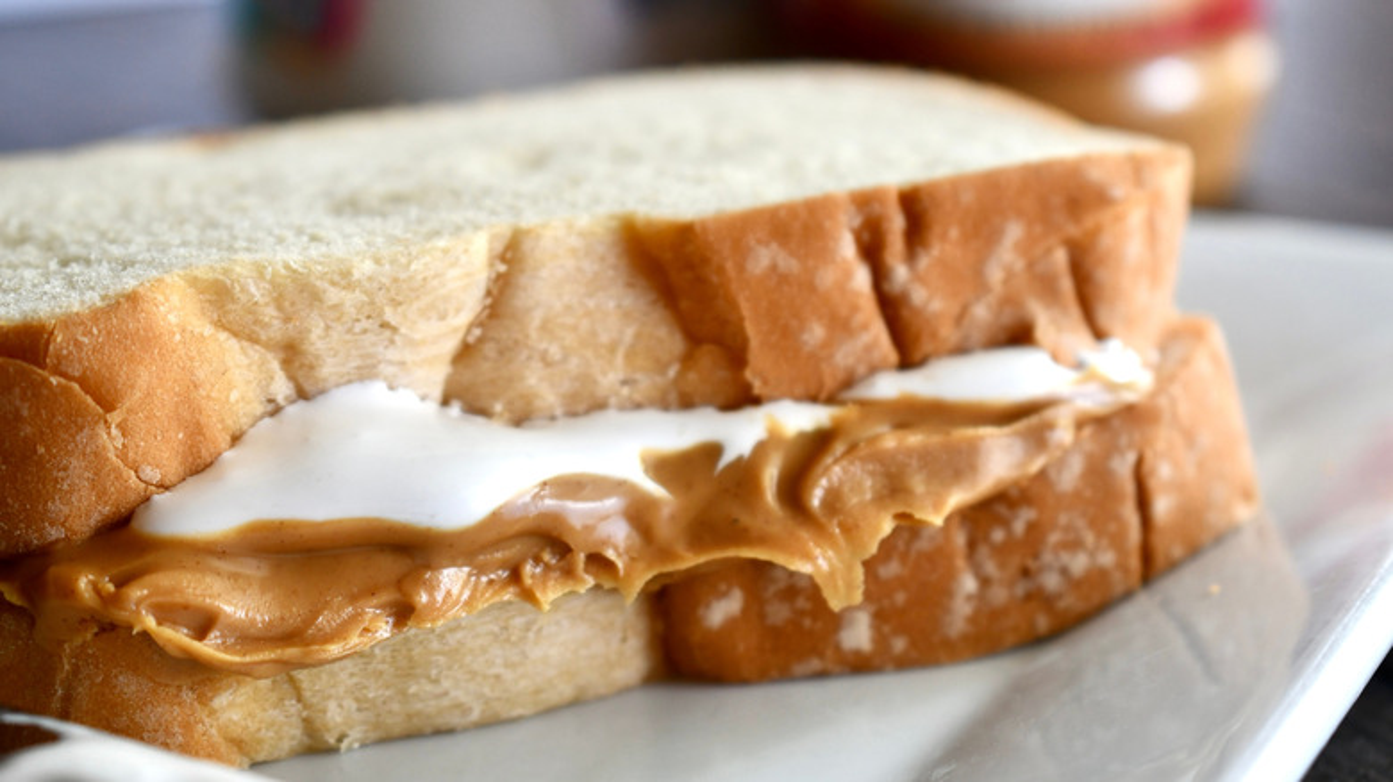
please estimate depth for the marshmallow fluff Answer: 180 mm
